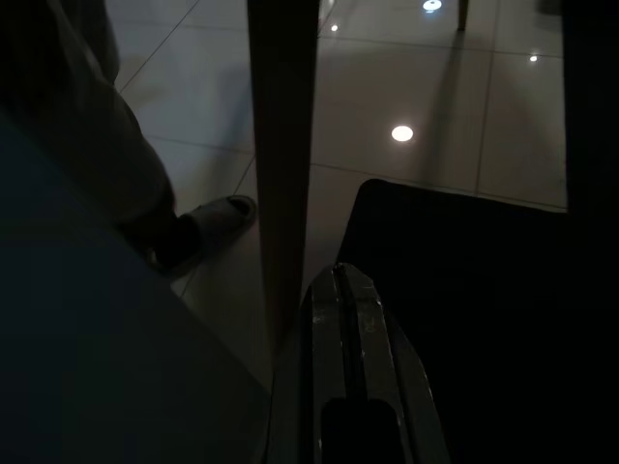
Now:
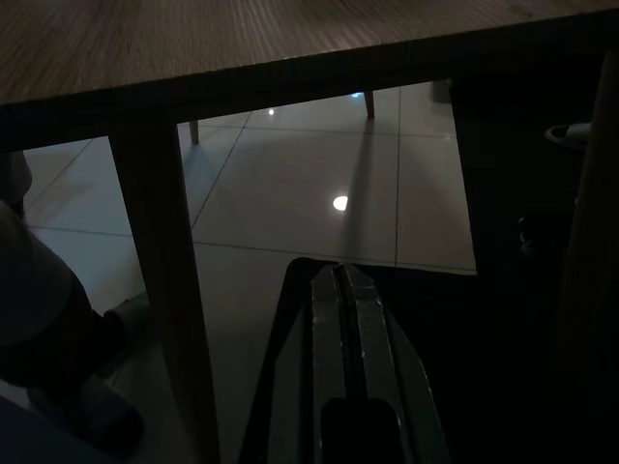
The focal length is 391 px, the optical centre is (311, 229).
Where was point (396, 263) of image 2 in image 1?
[476, 193]
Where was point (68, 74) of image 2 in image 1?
moved
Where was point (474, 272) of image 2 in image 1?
[564, 210]
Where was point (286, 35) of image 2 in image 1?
out of view
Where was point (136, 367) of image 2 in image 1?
[209, 271]
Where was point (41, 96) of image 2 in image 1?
moved
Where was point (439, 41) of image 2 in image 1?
out of view
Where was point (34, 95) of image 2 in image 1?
moved
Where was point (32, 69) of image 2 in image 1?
out of view
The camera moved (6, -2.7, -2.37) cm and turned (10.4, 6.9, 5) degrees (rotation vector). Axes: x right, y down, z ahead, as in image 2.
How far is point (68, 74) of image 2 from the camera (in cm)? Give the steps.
In image 1: it moved, so can't triangulate
Estimated depth ≈ 15.2 cm
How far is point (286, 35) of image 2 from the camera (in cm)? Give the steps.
In image 1: out of view, so can't triangulate
Estimated depth ≈ 16.9 cm
